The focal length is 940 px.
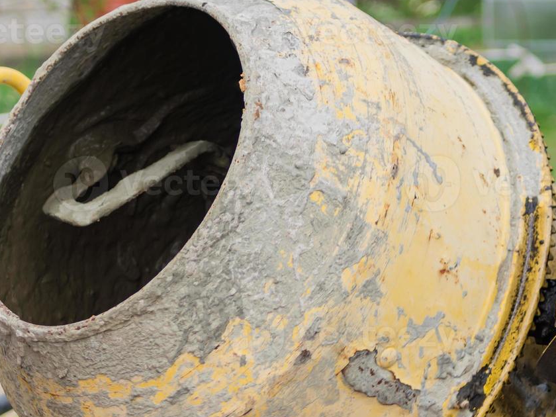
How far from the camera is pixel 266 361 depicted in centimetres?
154

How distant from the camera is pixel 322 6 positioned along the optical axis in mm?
1820

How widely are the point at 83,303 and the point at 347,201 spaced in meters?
1.06

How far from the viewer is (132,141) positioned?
2.46m

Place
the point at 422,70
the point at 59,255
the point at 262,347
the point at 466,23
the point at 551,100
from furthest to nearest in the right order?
the point at 466,23 > the point at 551,100 > the point at 59,255 > the point at 422,70 > the point at 262,347

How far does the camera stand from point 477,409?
68.6 inches

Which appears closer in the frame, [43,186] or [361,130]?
[361,130]

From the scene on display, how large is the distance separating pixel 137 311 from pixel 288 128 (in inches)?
15.4

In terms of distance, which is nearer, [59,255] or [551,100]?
[59,255]

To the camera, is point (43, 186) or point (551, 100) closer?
point (43, 186)

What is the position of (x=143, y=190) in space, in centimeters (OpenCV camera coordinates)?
(-32, -4, 229)

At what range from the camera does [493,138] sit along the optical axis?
1.99 metres

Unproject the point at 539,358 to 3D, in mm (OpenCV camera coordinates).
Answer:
(518, 297, 1862)

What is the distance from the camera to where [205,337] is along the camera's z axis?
5.02 ft

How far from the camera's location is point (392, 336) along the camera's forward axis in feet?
5.44

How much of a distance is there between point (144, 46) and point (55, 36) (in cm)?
752

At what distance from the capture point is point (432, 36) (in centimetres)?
236

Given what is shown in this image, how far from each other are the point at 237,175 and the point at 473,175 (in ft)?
1.78

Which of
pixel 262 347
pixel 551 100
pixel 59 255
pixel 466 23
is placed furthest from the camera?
pixel 466 23

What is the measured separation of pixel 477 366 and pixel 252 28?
75cm

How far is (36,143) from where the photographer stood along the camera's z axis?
6.82 ft

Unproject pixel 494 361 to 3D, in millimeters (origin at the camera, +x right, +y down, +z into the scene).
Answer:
(410, 289, 1779)

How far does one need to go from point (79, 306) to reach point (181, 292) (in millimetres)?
945
